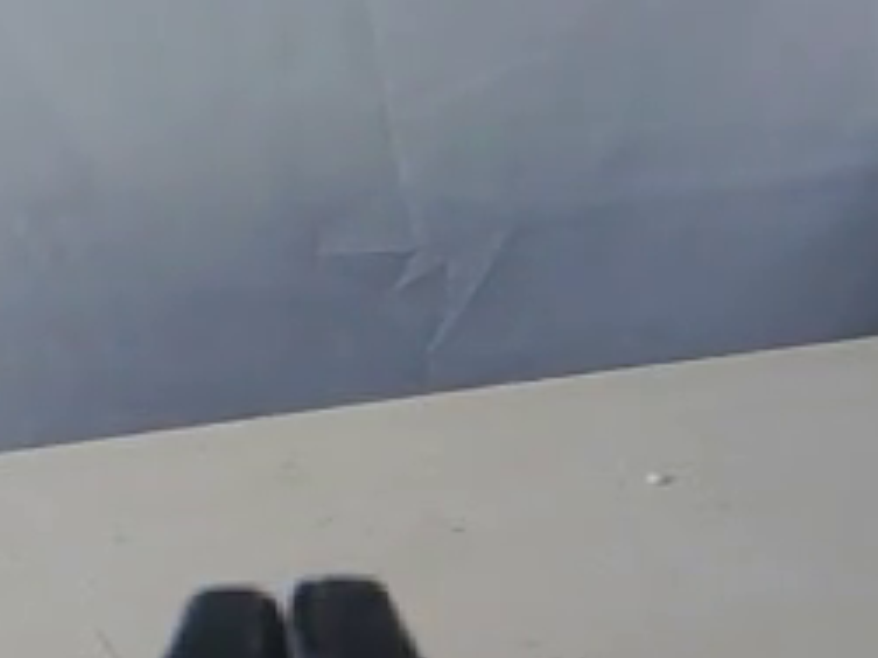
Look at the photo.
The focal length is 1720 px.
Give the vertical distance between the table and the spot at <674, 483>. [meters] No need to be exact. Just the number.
0.00
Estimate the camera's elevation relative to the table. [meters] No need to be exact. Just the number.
0.38
